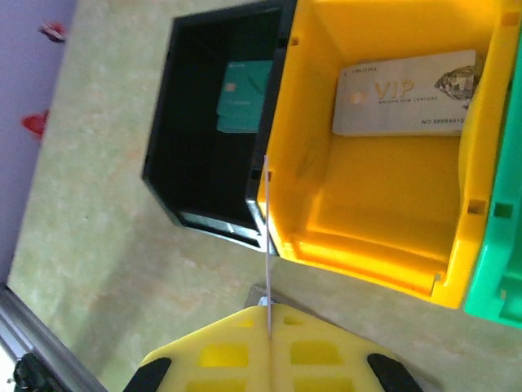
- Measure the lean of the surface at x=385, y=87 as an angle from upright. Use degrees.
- 88°
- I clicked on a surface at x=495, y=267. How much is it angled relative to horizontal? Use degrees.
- 50°
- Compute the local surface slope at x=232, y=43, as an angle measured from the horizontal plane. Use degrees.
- 90°
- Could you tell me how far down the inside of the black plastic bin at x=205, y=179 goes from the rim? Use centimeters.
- 7.6 cm
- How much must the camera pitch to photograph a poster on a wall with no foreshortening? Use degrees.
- 58°
